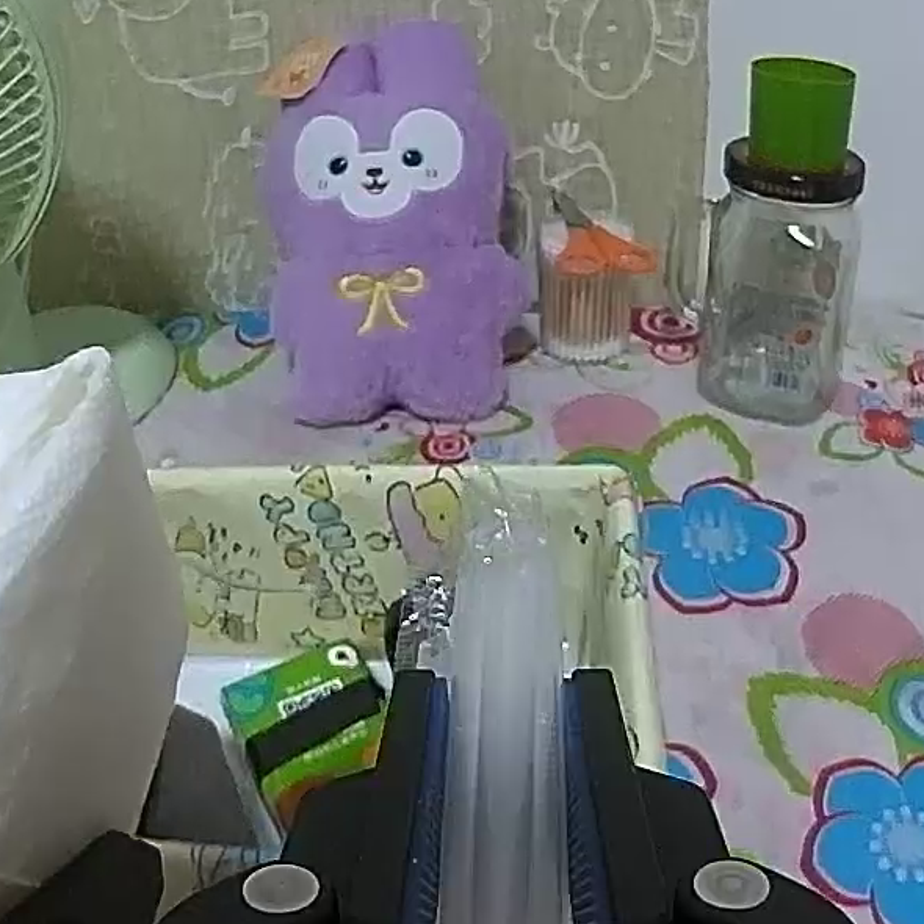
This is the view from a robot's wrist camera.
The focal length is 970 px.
- Real dimensions only: which is smaller, the green cap located at (797, 94) or the purple plush bunny?
- The green cap
- which direction does the floral cloth located at (901, 702) have to move sideways to be centered in the pic?
- Left
- Which is it in the photo: is the purple plush bunny to the left or to the right of the floral cloth located at (901, 702)?
- Left
- Left or right: which way does the purple plush bunny travel to reach the green cap located at (797, 94) in this shot?
- Right
- Toward the floral cloth located at (901, 702), does the green cap located at (797, 94) need to move up or down in the image?
- Down
